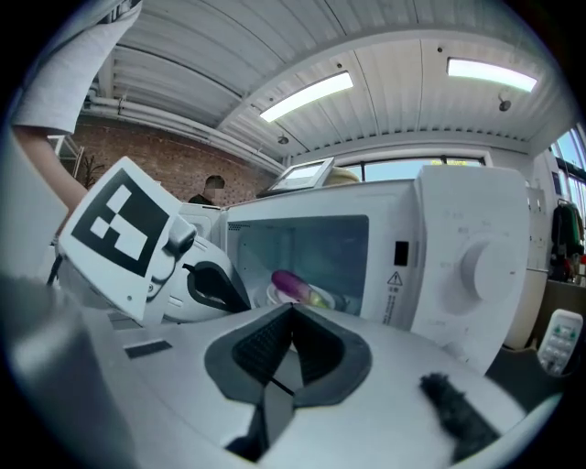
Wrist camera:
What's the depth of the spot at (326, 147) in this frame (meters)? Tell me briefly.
2.52 meters.
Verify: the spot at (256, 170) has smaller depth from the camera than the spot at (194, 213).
no
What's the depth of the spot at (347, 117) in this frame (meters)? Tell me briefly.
I'd say 1.68 meters.
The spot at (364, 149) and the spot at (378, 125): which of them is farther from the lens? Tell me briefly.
Looks like the spot at (364, 149).
